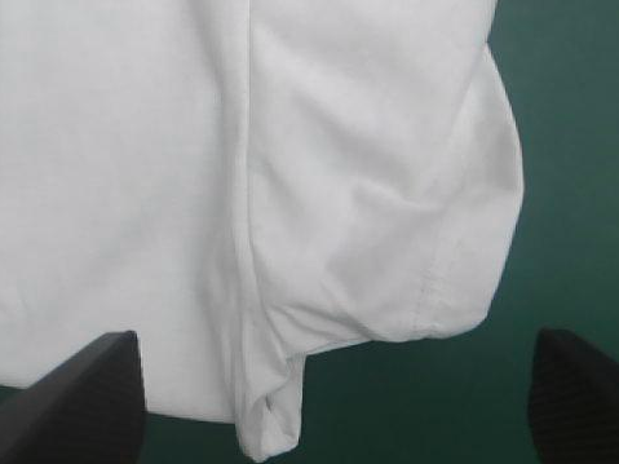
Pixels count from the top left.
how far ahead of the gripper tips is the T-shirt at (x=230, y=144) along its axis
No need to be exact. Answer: Approximately 4 in.
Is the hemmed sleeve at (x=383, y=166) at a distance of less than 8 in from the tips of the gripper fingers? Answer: Yep.
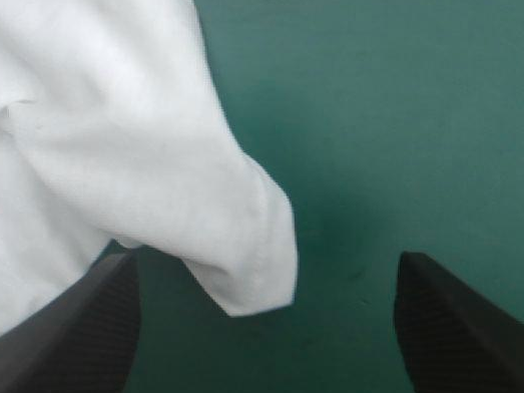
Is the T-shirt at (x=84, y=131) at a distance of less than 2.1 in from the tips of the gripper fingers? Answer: Nope.
